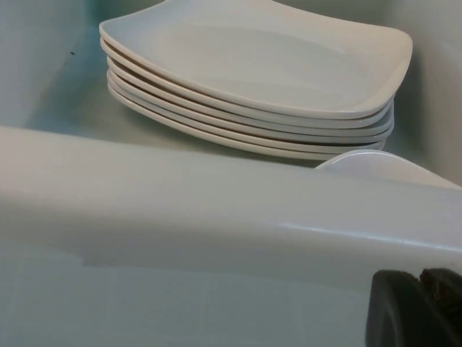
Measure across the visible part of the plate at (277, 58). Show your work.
True span ≈ 24.3 cm
Edges: (126, 15), (397, 88)
Span in pixels = √((397 - 126)² + (88 - 15)²) = 281 px
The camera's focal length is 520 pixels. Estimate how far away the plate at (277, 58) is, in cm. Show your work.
Depth = focal length × true span / span in pixels = 520 × 24.3 / 281 = 45.0 cm
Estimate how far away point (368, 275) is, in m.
0.15
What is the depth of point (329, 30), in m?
0.53
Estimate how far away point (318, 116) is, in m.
0.38
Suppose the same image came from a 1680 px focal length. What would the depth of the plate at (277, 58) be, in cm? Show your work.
Depth = focal length × true span / span in pixels = 1680 × 24.3 / 281 = 145.3 cm
